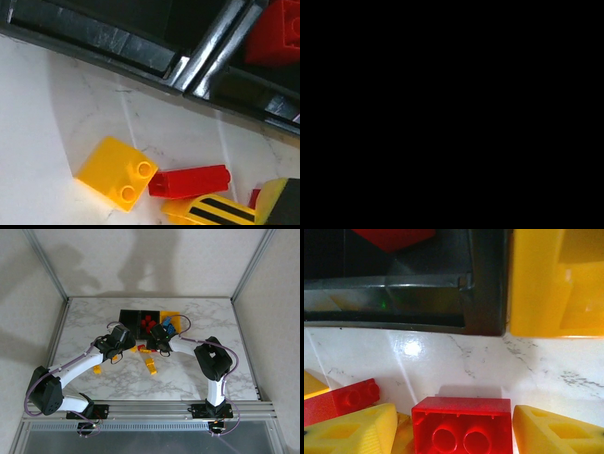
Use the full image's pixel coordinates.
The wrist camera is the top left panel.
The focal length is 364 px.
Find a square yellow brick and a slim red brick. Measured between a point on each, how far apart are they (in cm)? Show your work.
Square yellow brick: at (117, 172), depth ≈ 19.9 cm
Slim red brick: at (189, 181), depth ≈ 20.7 cm
Offset across the image ≈ 4.2 cm
Depth offset = 20.7 - 19.9 = 0.8 cm
Straight-line distance = sqrt(offset across the image^2 + depth offset^2) = sqrt(4.2^2 + 0.8^2) = 4.3 cm
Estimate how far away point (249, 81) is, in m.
0.211
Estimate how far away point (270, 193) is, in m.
0.196
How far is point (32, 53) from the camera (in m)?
0.220
